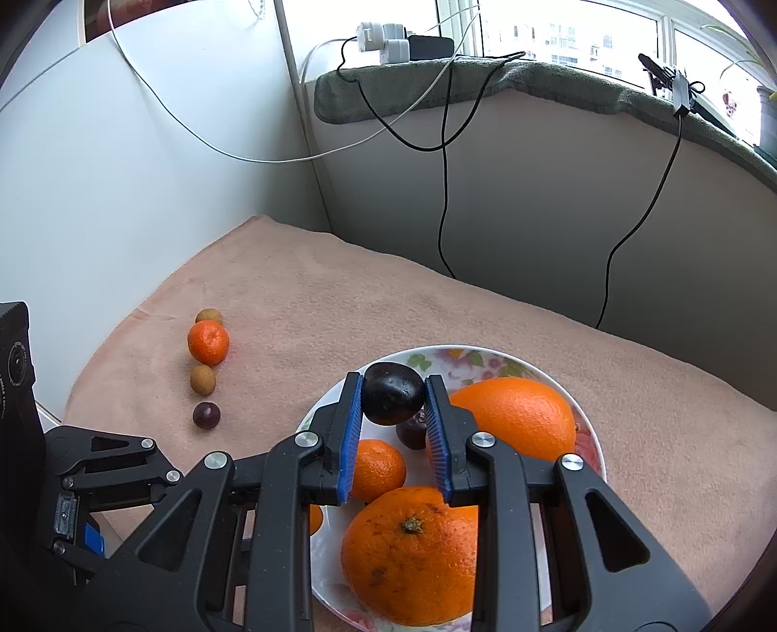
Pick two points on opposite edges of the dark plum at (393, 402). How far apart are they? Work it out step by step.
Actual size: about 2.5 cm
Edge pixels: (393, 362), (393, 425)
Size in pixels = 425 - 362 = 63 px
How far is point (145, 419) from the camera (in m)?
0.200
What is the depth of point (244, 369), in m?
0.236
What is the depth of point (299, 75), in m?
0.367
